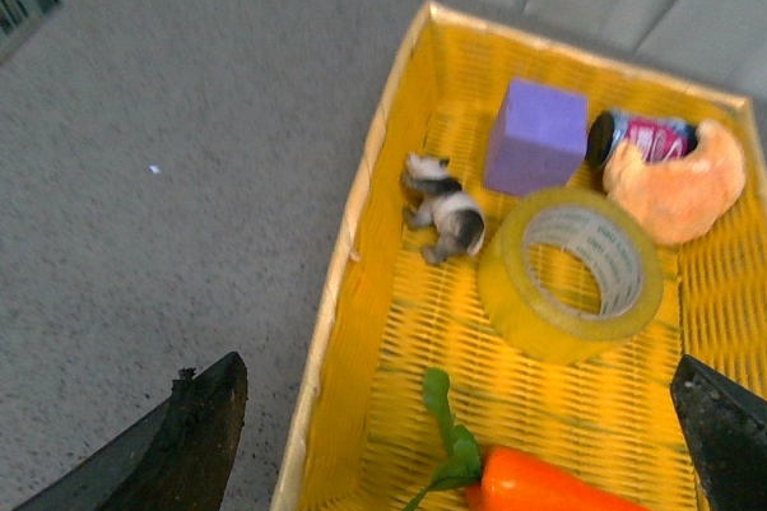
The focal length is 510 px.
> If the arm reached for the image centre instead of the tape, which way would it need to shift to reach the tape, left or right? Format: JSON
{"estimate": "right"}
> In the camera's view, shifting the gripper which way, left or right, would narrow the sideways gap to the tape? Format: JSON
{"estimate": "right"}
